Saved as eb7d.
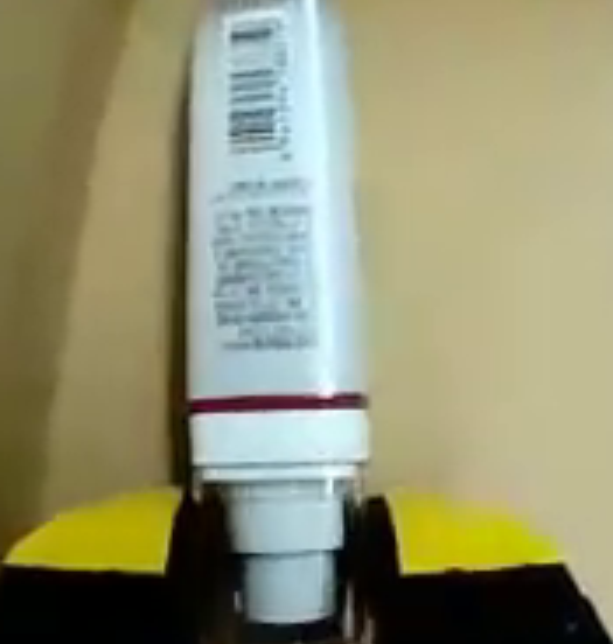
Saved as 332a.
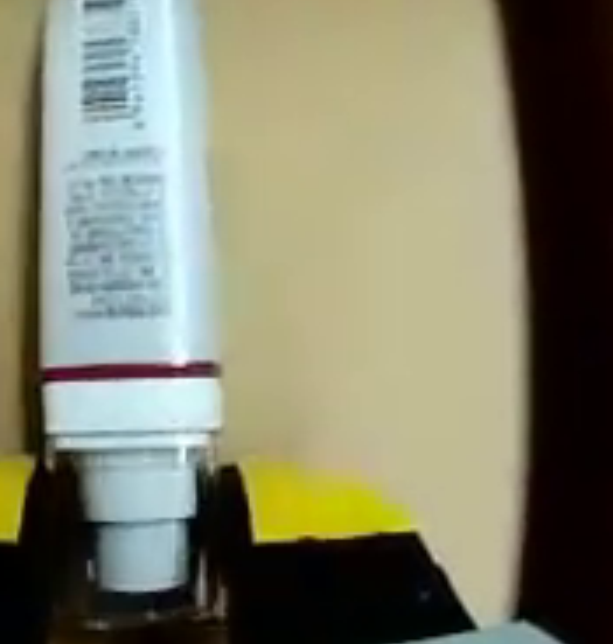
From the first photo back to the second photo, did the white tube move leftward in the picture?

yes

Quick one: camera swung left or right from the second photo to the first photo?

left

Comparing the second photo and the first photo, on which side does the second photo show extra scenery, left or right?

right

